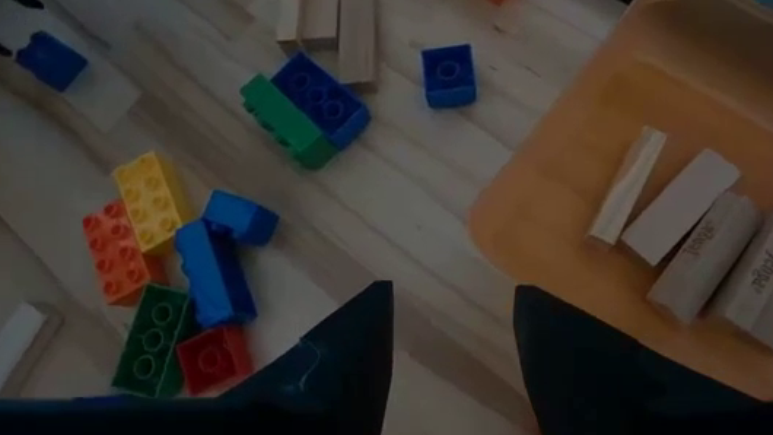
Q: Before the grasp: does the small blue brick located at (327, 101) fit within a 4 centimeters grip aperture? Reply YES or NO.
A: YES.
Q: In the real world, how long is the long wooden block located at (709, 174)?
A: Estimated 7.4 centimeters.
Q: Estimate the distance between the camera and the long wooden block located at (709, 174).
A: Depth: 26.7 centimeters.
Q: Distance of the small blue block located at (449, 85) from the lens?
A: The small blue block located at (449, 85) sits about 30.0 centimeters away.
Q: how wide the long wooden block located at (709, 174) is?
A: Close to 2.4 centimeters.
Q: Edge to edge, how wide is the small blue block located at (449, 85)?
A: I'd estimate 3.1 centimeters.
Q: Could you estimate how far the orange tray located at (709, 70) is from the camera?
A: 28.8 centimeters.
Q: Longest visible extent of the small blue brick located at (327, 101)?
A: My estimate is 6.8 centimeters.
